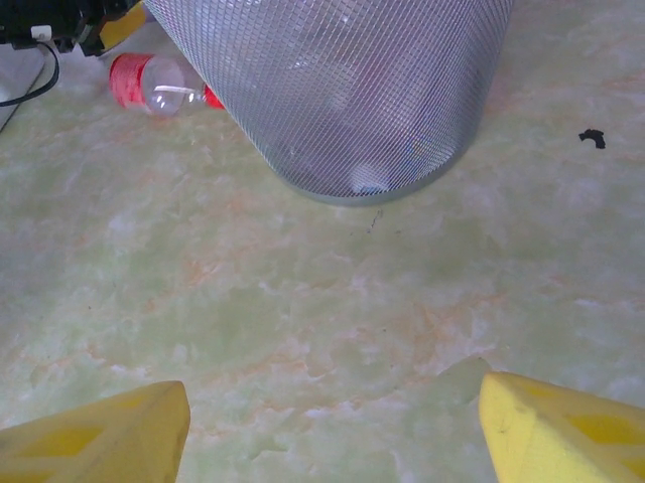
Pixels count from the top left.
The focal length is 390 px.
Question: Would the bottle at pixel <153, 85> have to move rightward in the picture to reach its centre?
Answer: yes

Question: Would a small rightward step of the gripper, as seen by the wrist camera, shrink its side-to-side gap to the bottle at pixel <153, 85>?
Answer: no

